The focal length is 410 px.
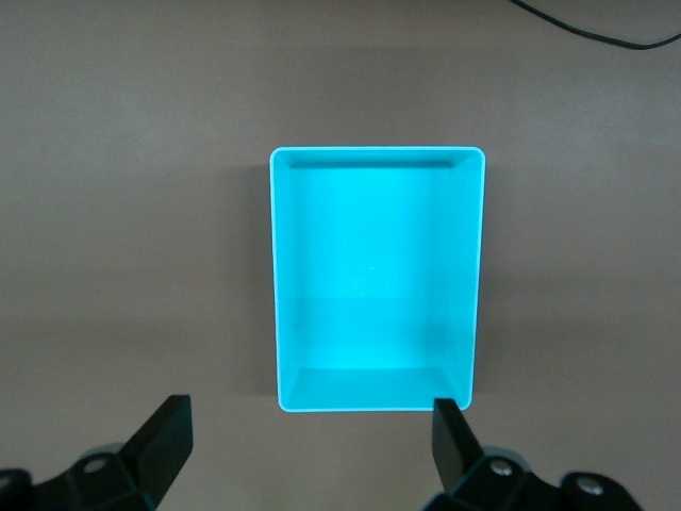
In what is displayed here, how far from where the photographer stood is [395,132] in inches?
21.55

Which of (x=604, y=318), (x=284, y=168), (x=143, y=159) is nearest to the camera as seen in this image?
(x=284, y=168)

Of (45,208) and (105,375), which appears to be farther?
(105,375)

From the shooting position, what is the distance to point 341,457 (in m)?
0.630

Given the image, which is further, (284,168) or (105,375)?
(105,375)

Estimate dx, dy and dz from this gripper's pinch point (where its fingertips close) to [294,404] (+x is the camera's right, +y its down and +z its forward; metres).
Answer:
(-0.050, 0.123, 0.347)

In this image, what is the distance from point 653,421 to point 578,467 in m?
0.133

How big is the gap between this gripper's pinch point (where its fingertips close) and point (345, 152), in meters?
0.355

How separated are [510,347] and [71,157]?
2.194 feet

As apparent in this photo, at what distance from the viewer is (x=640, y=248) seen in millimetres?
575

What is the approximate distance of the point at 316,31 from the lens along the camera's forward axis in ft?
1.723

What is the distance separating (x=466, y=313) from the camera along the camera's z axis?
52.0 cm

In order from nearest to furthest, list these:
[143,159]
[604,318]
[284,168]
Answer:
1. [284,168]
2. [143,159]
3. [604,318]

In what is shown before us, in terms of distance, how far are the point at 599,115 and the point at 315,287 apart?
44.7 centimetres

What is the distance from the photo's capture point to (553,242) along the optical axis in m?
0.573

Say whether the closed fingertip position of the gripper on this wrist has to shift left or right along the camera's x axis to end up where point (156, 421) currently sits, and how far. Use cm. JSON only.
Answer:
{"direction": "left", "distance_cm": 4.8}

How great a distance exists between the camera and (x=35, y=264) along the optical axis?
57.7cm

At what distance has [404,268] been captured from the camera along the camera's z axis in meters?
0.574

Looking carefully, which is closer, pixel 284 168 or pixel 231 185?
pixel 284 168

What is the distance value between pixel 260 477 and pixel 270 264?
339mm

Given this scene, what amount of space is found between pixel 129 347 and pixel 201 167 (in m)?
0.285

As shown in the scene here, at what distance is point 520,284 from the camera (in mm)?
583

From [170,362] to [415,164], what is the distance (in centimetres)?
45.0

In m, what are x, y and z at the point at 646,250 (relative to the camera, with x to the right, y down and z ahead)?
(0.428, -0.009, 0.575)

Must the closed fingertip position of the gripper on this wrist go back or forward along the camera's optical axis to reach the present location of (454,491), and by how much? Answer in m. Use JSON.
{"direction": "back", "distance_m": 0.068}

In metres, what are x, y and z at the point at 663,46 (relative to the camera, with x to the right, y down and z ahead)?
(0.415, -0.273, 0.530)

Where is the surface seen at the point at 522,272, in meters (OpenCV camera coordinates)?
(0.254, 0.021, 0.580)
